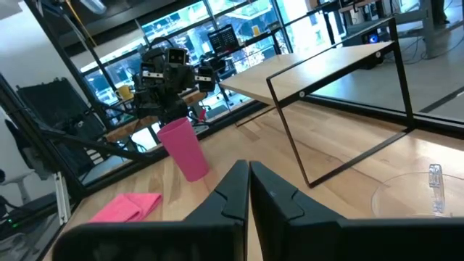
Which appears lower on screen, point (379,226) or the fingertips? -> In the image, point (379,226) appears lower than the fingertips.
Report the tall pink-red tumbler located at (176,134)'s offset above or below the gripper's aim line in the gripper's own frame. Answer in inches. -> It's 4.9 in down in the gripper's frame.
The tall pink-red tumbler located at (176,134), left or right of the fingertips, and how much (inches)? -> About 4.9 in to the left.
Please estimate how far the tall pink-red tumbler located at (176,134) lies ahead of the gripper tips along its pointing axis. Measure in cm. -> 35.9 cm ahead.
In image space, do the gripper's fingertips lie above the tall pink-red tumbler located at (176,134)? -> No.
